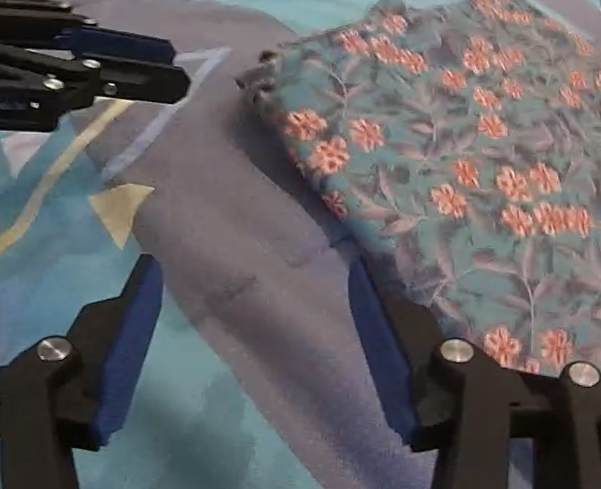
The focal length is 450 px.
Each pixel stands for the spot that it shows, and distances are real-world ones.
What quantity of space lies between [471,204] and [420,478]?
128 mm

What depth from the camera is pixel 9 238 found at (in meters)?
0.19

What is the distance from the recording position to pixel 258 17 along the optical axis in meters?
0.31

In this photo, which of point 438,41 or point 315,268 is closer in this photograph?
point 315,268

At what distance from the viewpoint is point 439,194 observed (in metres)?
0.21

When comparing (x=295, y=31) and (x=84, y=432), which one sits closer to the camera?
(x=84, y=432)

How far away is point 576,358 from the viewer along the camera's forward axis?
17.3cm

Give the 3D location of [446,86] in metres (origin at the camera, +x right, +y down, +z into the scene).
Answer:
(0.090, -0.091, 0.250)

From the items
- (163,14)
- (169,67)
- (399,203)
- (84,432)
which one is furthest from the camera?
(163,14)

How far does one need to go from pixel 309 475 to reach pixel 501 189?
0.16 meters

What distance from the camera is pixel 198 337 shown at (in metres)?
0.17

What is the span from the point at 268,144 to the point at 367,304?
0.468 ft

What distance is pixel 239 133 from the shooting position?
23.2 cm

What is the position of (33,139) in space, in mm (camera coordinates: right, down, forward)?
(-160, -57, 230)

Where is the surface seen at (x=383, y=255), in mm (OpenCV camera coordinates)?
(35, 5, 190)

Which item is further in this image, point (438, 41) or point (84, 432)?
point (438, 41)

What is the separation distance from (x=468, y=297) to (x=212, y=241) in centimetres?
11.2

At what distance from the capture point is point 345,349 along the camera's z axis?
175 millimetres

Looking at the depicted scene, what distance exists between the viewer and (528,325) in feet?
0.59

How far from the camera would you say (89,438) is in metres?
0.07

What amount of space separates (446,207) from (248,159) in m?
0.10

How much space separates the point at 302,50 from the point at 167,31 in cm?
14.2

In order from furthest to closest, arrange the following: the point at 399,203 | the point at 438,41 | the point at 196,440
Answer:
the point at 438,41, the point at 399,203, the point at 196,440
